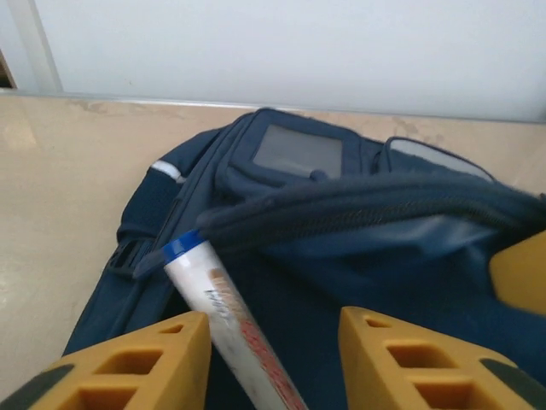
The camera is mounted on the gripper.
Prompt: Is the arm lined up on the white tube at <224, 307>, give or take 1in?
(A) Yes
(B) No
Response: A

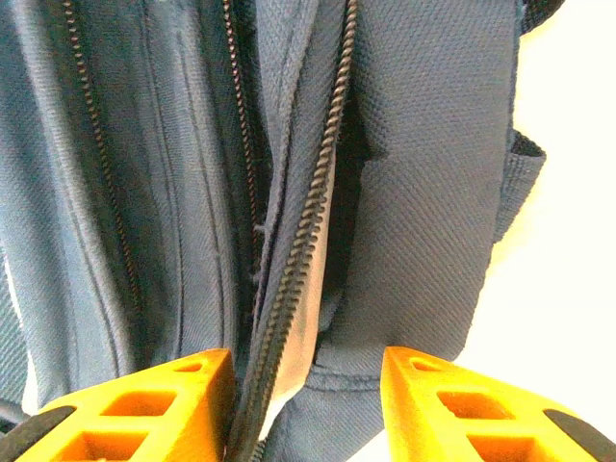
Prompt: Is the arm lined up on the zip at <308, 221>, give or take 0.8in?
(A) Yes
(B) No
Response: B

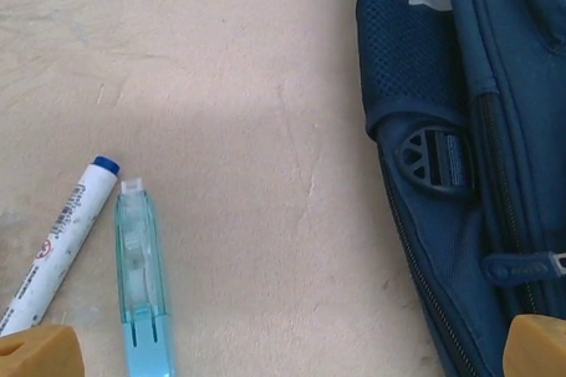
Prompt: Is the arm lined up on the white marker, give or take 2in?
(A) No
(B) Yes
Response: A

